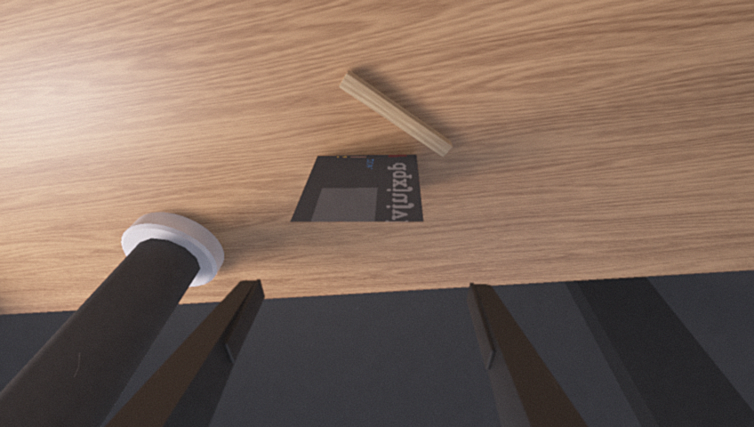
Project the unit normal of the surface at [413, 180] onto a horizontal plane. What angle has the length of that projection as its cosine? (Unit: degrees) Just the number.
0
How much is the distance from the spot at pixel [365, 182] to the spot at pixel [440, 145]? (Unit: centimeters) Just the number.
6
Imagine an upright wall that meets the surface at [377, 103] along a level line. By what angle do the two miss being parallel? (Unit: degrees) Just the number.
90
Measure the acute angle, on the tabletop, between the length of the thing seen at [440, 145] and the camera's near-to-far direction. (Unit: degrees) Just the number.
60
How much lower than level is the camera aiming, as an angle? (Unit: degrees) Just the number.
51
